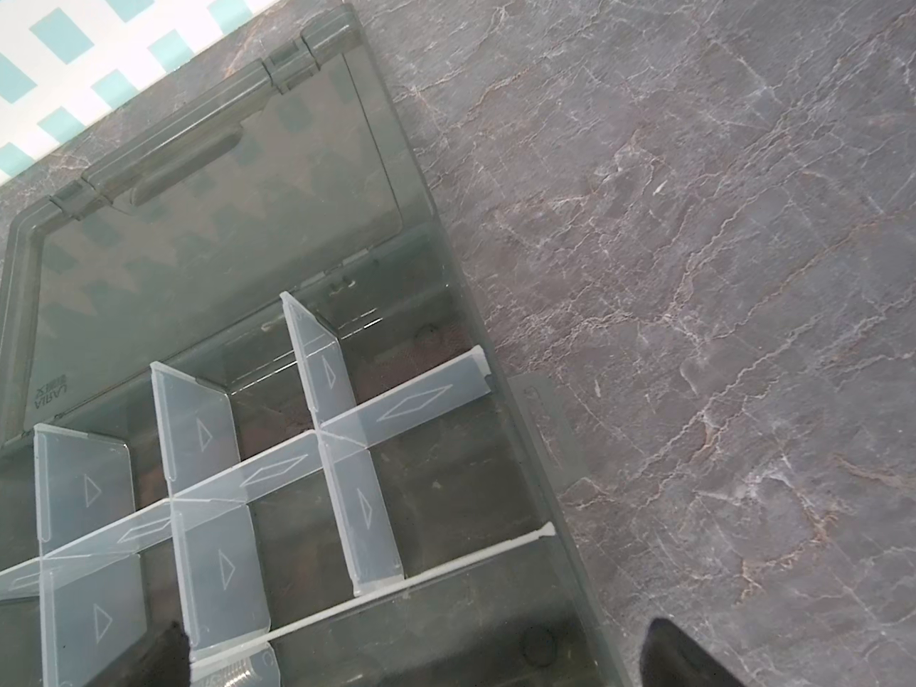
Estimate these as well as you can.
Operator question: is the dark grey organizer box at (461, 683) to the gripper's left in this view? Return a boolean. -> false
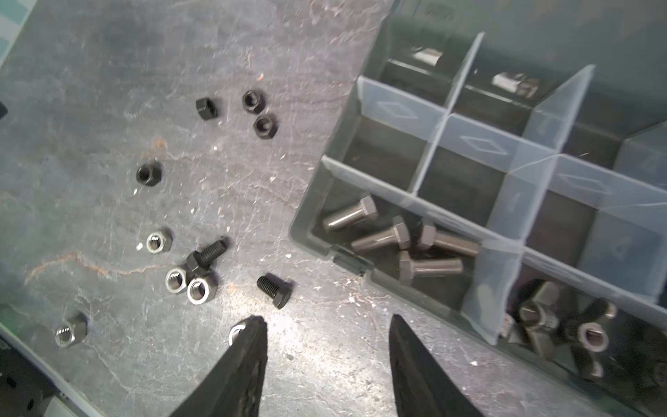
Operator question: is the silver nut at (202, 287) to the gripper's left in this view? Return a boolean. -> true
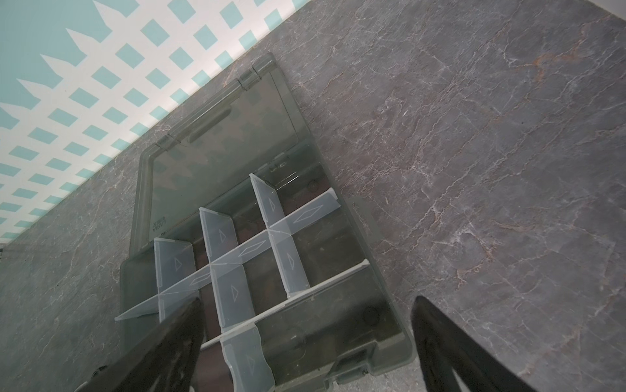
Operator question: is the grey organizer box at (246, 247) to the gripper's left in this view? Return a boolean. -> true
